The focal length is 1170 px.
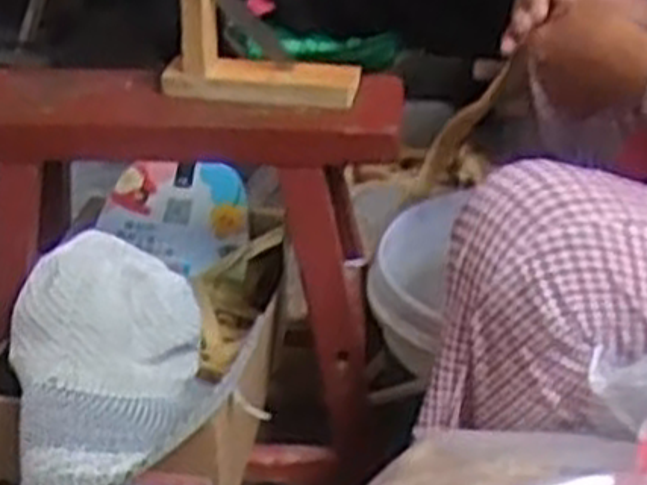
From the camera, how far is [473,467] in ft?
2.556

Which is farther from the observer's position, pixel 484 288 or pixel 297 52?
pixel 297 52

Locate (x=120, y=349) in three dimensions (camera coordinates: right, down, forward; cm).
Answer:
(-15.0, 7.9, 86.1)

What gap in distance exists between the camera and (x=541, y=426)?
0.851 metres

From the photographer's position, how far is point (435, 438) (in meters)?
0.850

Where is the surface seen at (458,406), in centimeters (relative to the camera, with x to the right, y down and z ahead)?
(9.7, 11.9, 85.7)

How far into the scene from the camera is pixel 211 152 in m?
0.942

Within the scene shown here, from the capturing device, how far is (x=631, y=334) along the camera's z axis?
78.8 cm

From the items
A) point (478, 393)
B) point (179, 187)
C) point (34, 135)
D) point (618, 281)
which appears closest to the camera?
point (618, 281)

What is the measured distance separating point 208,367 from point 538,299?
0.367 metres

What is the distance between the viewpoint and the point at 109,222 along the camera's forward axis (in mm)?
1195

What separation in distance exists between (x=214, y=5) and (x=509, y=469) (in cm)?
42.8

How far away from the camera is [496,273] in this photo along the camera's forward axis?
0.773 metres

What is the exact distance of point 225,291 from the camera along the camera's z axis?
1.125 metres

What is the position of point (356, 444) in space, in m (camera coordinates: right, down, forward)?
(0.029, 0.176, 1.023)

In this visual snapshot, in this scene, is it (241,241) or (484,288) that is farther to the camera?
(241,241)

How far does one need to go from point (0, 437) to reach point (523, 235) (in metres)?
0.431

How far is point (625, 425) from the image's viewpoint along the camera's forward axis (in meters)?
0.789

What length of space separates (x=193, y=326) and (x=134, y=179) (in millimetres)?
259

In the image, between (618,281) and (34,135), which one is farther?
(34,135)

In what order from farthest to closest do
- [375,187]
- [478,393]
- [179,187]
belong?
1. [375,187]
2. [179,187]
3. [478,393]

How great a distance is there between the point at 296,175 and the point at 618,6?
293 mm

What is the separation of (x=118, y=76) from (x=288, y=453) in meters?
0.359
